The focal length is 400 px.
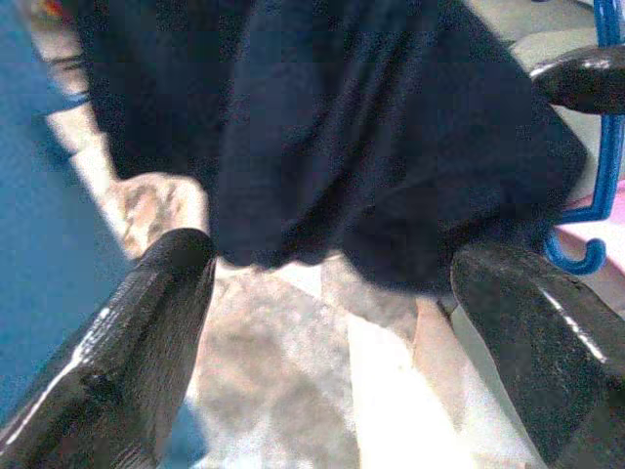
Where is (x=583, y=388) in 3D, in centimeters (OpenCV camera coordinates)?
(4.1, 2.4, 6.0)

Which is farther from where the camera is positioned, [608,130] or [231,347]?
[231,347]

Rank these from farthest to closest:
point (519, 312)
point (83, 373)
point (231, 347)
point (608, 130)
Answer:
point (231, 347) → point (608, 130) → point (519, 312) → point (83, 373)

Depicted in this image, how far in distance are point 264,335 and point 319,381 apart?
14.9 cm

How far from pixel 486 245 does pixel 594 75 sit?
0.479 feet

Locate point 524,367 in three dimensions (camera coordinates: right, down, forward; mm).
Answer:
(39, 25, 75)

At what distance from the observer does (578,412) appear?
6.2cm

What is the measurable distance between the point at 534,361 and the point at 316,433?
0.76 metres

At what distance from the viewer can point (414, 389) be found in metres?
0.82

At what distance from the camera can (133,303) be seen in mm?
65

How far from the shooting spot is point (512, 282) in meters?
0.08

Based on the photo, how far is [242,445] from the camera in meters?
0.71

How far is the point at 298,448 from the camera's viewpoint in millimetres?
718

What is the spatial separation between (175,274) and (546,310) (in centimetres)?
6.7

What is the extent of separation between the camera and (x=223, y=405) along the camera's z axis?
0.74 m

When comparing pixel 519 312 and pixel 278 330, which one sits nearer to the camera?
pixel 519 312

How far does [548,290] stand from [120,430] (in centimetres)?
7.4

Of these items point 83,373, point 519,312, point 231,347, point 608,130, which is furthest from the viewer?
point 231,347

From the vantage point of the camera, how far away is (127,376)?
5.8 cm

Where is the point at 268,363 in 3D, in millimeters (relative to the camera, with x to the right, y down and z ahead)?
(-98, 264, 807)

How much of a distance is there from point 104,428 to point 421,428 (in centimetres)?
83.4

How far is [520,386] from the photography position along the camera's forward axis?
0.252 ft
